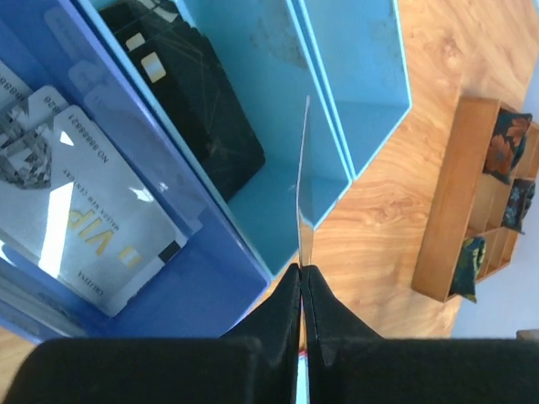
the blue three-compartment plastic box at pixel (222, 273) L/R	Left.
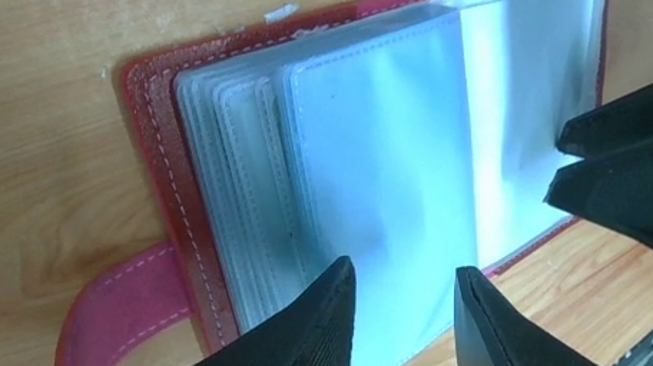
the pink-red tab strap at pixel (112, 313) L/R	Left.
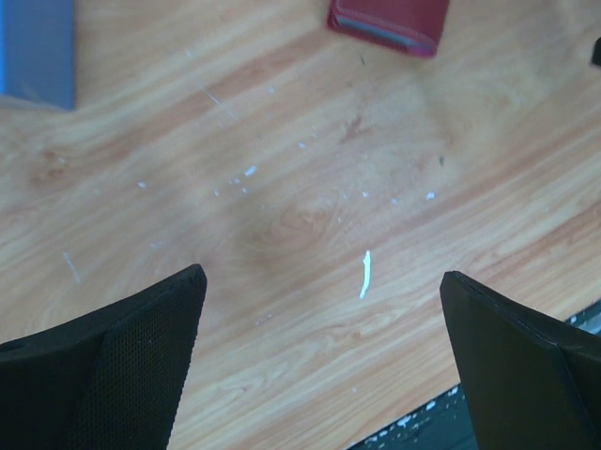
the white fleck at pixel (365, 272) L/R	Right.
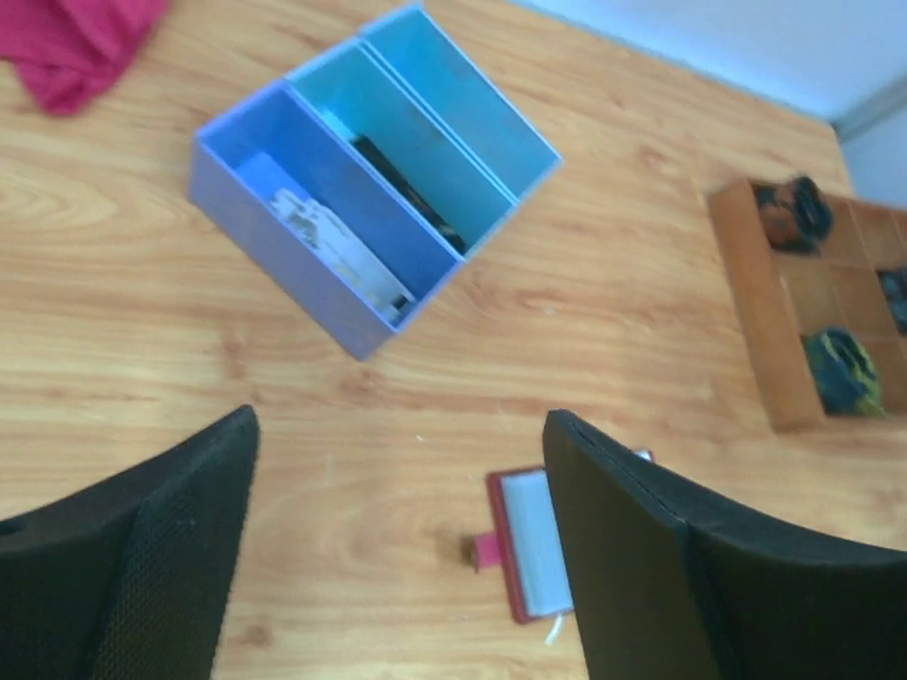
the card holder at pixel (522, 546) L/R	Right.
